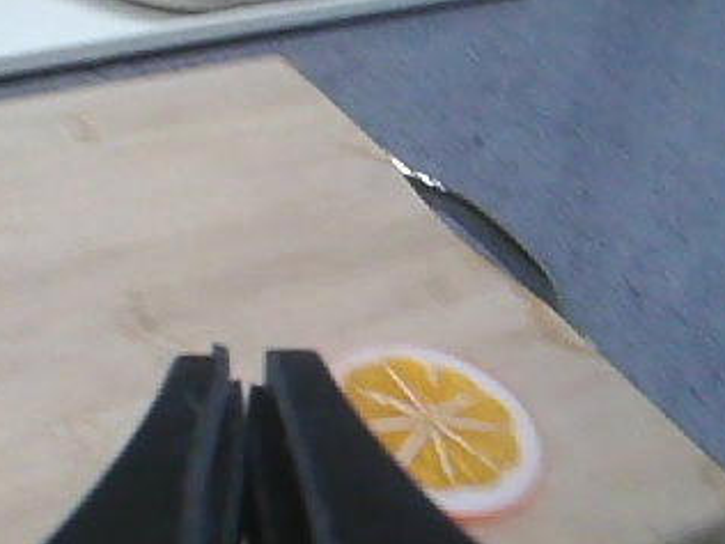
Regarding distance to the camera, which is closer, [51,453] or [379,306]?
[51,453]

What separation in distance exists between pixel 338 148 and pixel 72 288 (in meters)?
0.120

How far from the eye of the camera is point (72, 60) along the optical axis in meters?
0.442

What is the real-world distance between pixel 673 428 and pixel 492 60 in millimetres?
236

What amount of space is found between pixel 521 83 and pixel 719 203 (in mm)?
101

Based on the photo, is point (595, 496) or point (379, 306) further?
point (379, 306)

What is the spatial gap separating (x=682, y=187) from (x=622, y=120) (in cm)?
4.8

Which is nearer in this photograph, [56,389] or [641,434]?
[56,389]

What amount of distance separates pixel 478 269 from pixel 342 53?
173mm

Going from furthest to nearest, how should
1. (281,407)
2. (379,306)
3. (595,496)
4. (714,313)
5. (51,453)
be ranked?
(714,313)
(379,306)
(595,496)
(51,453)
(281,407)

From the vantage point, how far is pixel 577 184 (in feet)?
1.441

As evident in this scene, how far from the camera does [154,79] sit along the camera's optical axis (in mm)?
421

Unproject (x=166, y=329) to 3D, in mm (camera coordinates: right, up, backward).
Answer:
(-55, -16, -317)

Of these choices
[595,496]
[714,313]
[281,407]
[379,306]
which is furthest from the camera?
[714,313]

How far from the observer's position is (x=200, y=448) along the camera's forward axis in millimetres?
99

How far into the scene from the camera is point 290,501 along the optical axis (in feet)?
0.319

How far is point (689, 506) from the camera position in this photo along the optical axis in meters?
0.300

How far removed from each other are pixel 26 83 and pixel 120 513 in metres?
0.377

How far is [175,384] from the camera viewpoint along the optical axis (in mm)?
114

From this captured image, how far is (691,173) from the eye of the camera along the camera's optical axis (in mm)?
458

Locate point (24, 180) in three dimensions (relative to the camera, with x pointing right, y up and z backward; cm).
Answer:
(-11.1, 3.0, -36.0)

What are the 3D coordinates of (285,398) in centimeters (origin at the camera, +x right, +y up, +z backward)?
(-0.8, -1.2, -11.2)

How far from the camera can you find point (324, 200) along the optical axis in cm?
37.6
